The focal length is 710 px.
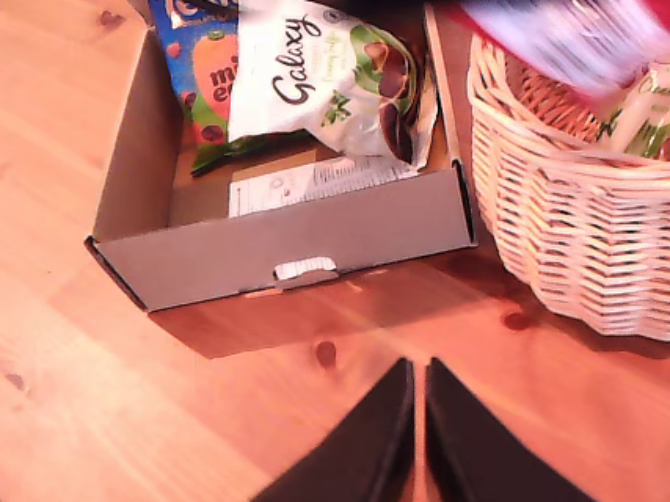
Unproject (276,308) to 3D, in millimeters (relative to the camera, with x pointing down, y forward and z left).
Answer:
(32, 404, 32)

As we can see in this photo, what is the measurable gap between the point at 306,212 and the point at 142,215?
11.4 centimetres

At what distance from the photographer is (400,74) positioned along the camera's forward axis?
457 mm

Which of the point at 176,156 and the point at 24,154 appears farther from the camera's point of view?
the point at 24,154

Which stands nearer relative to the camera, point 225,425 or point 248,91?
point 225,425

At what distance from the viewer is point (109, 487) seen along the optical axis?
361 mm

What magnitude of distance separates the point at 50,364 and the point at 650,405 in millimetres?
319

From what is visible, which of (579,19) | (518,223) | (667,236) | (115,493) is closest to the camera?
(579,19)

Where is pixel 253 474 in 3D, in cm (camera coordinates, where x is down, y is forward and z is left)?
(10.5, 34.5, 3.8)

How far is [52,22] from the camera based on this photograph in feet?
2.242

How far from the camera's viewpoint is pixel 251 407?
36.8 cm

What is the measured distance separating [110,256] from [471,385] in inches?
7.48

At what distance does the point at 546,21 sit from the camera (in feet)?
0.682

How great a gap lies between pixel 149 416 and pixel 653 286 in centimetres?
25.6

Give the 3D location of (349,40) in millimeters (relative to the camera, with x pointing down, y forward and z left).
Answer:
(-137, 460, -9)

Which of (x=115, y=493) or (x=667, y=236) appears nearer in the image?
(x=667, y=236)

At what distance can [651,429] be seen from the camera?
307 mm

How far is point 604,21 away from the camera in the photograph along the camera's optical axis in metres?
0.204

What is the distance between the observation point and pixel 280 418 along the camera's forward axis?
1.182ft

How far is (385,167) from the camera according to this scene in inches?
17.74

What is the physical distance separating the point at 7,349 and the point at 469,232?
0.275m

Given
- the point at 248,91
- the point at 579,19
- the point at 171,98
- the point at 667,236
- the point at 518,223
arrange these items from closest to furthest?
the point at 579,19 → the point at 667,236 → the point at 518,223 → the point at 248,91 → the point at 171,98

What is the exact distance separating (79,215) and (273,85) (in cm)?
16.1
